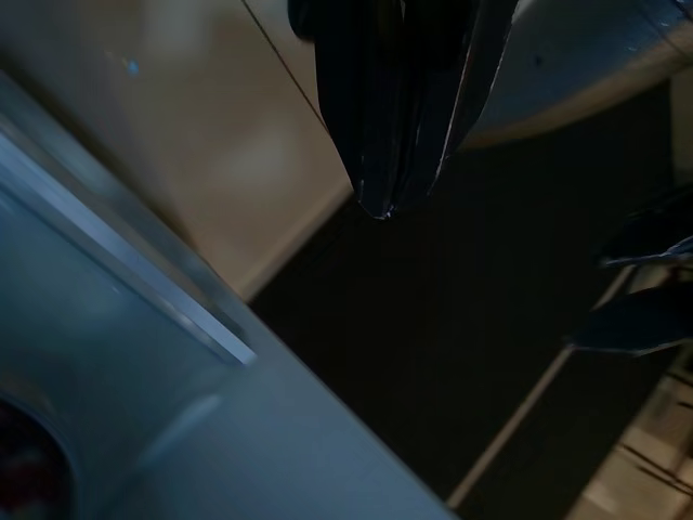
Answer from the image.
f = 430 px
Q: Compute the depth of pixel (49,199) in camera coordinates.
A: Roughly 0.216 m.
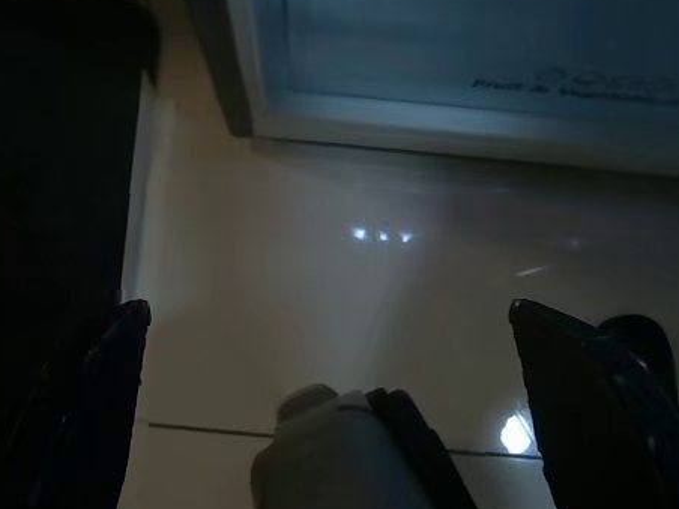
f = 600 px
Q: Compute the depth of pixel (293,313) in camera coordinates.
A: Roughly 0.540 m.
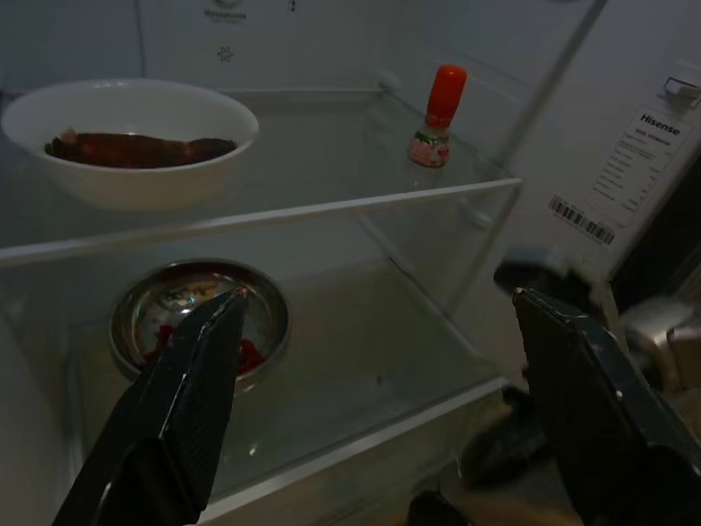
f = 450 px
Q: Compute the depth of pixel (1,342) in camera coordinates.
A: Roughly 0.257 m.
